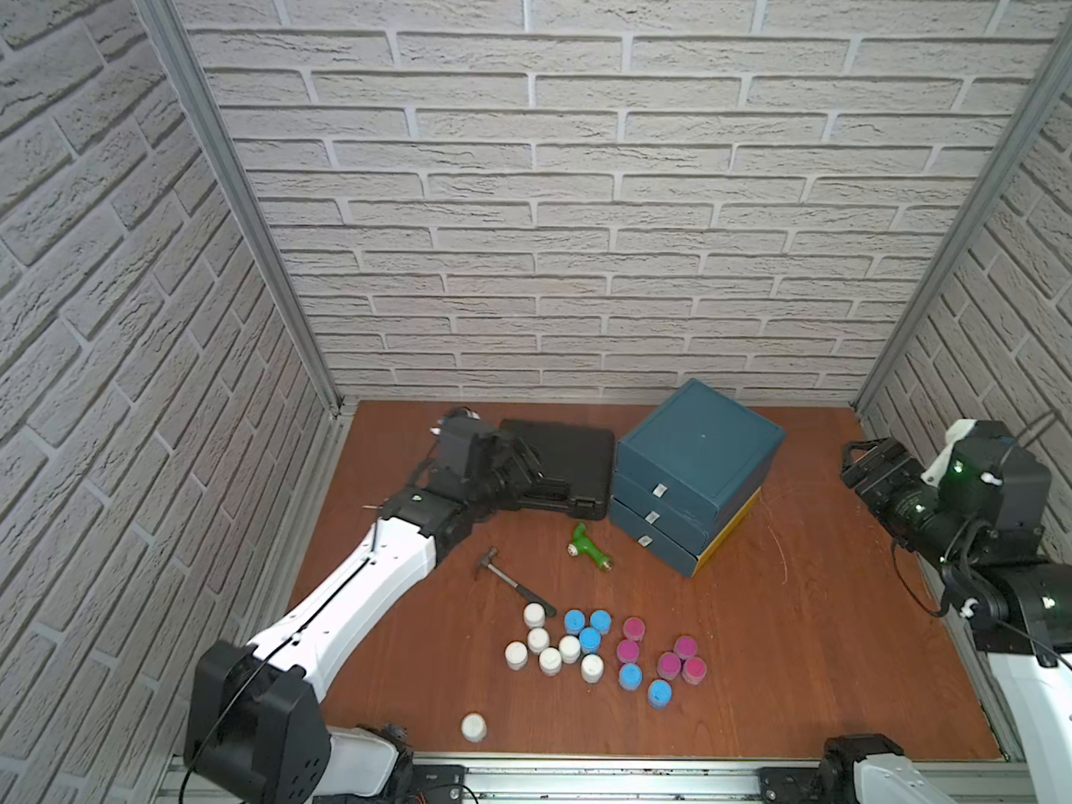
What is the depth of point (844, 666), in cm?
87.7
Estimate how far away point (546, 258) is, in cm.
100.7
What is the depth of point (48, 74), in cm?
56.8
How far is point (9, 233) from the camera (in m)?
0.53
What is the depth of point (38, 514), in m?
0.57
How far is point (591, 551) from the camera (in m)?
0.99
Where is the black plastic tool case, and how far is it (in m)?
(532, 464), 0.749 m
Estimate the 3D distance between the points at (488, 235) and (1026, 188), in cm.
83.5
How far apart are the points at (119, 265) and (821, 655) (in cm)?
111.2
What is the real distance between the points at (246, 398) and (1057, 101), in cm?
130.3
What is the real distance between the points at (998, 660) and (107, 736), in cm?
93.7
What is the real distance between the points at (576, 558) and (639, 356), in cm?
46.2
